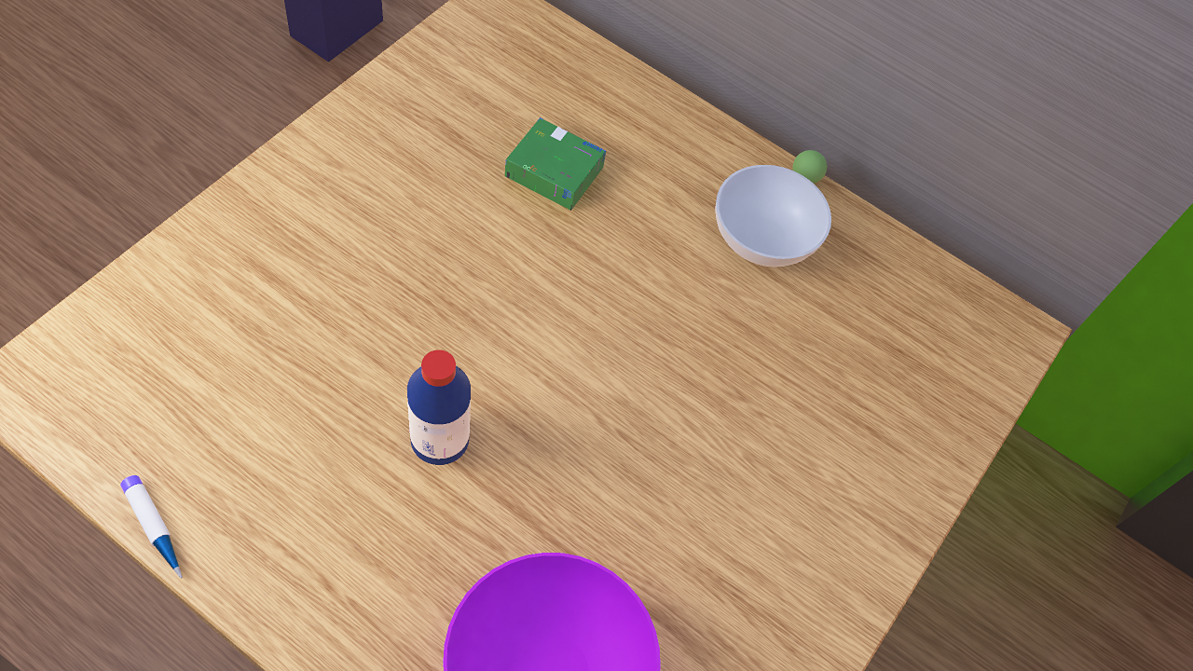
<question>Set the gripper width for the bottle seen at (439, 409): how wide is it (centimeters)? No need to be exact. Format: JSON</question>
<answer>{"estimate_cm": 6}</answer>
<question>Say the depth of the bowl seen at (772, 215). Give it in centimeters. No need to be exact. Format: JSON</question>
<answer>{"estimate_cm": 130}</answer>
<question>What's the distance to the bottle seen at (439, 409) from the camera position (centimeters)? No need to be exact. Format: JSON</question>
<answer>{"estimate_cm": 101}</answer>
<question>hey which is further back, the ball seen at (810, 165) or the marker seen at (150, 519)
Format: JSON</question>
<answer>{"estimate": "ball"}</answer>
